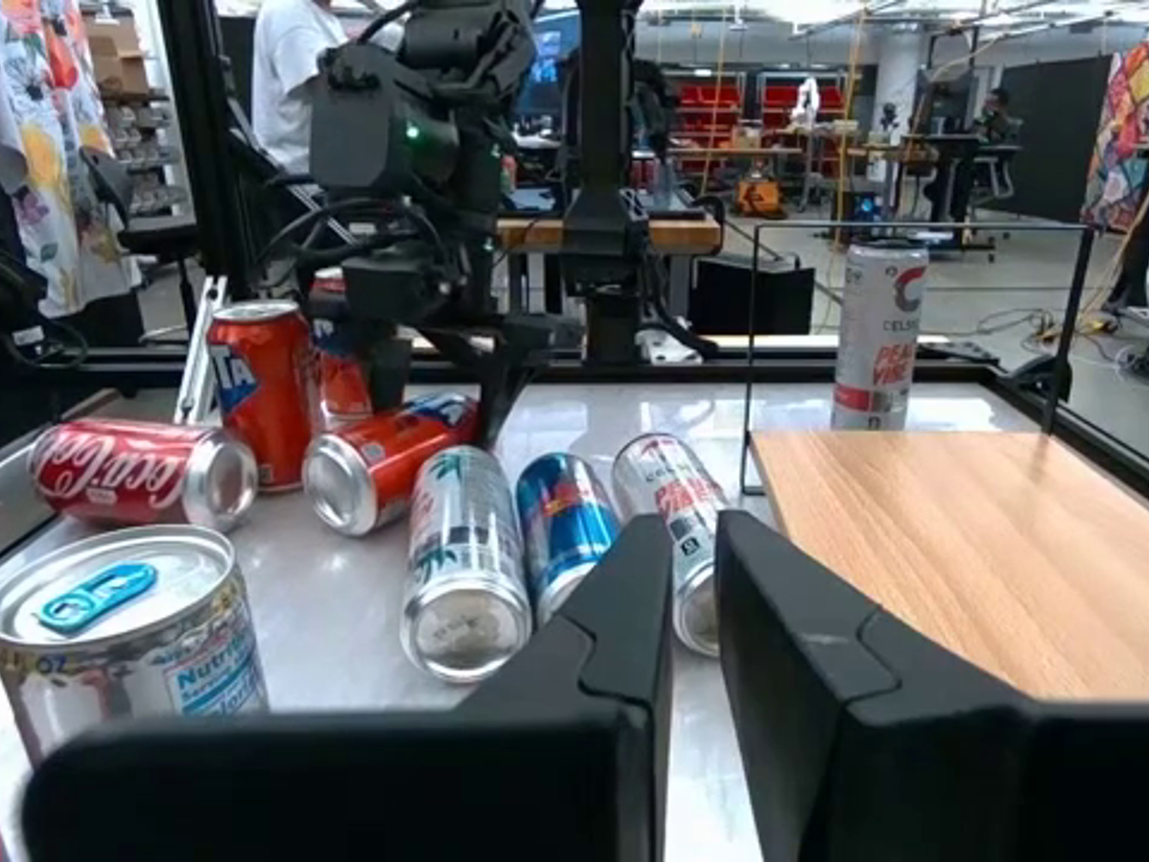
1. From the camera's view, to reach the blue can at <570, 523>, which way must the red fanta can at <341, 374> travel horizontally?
Right.
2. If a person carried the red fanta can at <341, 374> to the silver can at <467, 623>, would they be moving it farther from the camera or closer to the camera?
Closer.
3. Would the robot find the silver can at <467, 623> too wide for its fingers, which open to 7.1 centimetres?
No.
